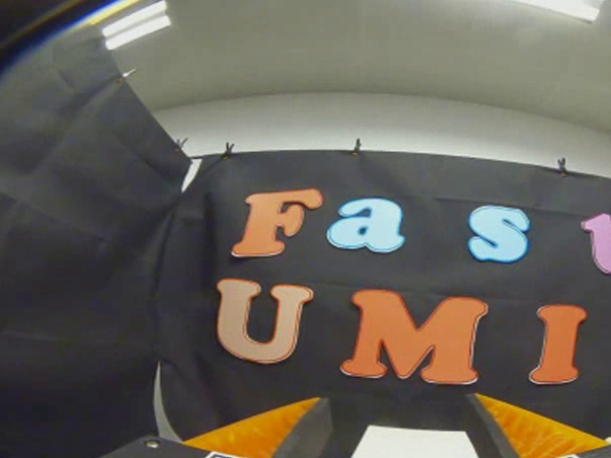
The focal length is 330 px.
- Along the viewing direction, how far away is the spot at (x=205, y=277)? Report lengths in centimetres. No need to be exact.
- 90 centimeters
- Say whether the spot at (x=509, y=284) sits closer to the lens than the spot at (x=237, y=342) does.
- yes
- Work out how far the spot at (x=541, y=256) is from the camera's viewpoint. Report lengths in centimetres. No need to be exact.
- 63 centimeters
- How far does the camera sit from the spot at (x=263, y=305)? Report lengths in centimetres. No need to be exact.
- 79 centimeters
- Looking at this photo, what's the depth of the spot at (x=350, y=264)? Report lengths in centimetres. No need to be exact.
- 77 centimeters
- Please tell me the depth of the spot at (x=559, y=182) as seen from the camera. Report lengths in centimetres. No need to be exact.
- 73 centimeters
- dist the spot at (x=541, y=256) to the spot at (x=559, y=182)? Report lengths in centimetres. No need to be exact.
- 31 centimeters
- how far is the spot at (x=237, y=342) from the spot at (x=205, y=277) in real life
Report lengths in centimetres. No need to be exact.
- 24 centimeters
